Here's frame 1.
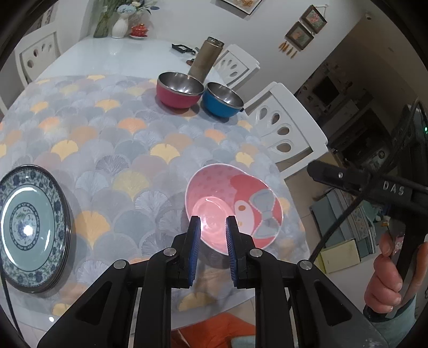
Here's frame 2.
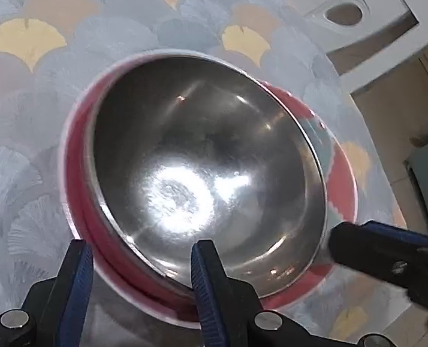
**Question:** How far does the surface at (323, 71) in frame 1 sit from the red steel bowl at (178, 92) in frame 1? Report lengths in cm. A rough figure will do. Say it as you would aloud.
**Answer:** four hundred five centimetres

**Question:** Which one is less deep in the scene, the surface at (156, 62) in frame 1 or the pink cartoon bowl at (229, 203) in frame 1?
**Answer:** the pink cartoon bowl at (229, 203) in frame 1

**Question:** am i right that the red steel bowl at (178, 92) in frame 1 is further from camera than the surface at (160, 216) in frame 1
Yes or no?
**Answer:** yes

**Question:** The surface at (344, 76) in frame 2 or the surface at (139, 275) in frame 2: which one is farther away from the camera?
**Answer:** the surface at (344, 76) in frame 2

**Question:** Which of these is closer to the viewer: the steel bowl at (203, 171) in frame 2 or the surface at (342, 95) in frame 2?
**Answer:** the steel bowl at (203, 171) in frame 2

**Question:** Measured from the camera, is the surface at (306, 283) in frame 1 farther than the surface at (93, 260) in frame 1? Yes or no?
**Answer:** no

